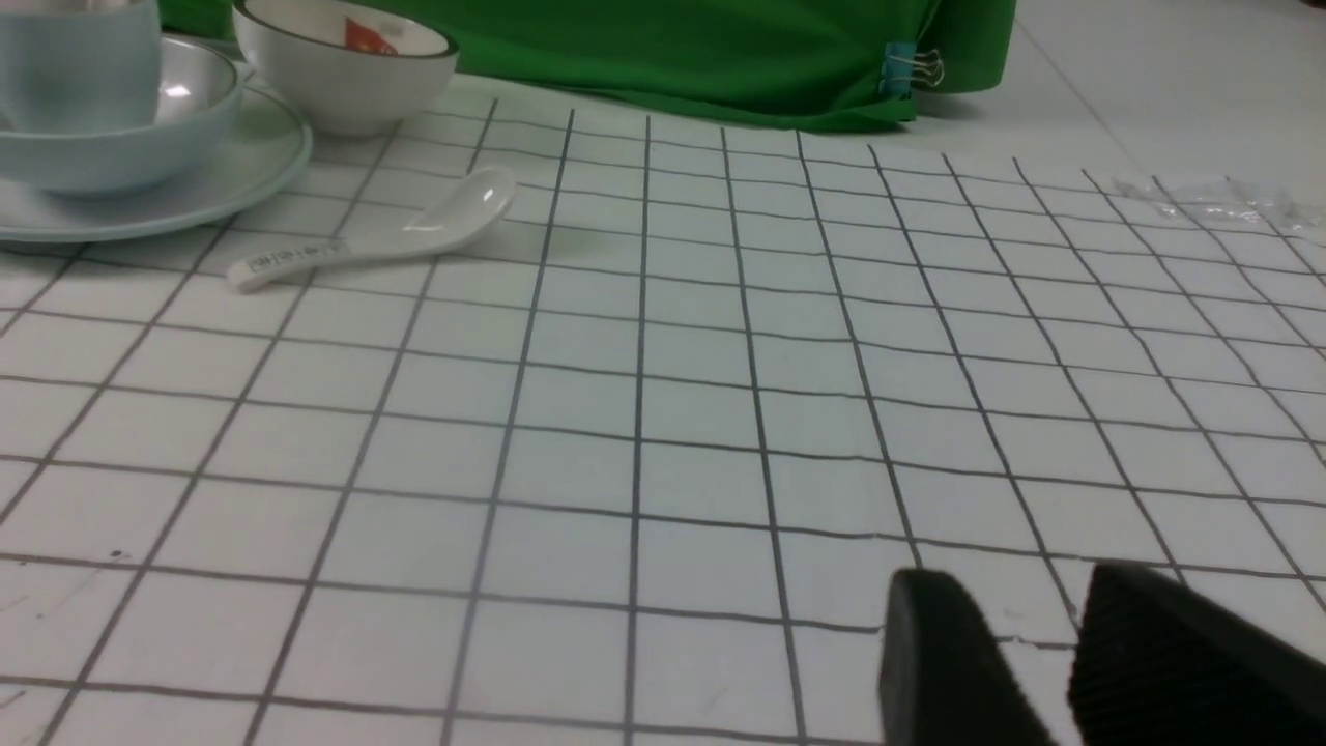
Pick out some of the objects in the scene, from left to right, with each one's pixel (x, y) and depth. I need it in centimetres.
- light blue cup: [67, 66], 39.1 cm
- light blue bowl: [200, 91], 47.2 cm
- white plate: [268, 145], 47.5 cm
- white bowl: [298, 47], 47.9 cm
- white spoon: [468, 209], 44.1 cm
- green cloth: [809, 65], 62.5 cm
- metal binder clip: [902, 67], 62.9 cm
- clear plastic wrapper: [1230, 200], 61.4 cm

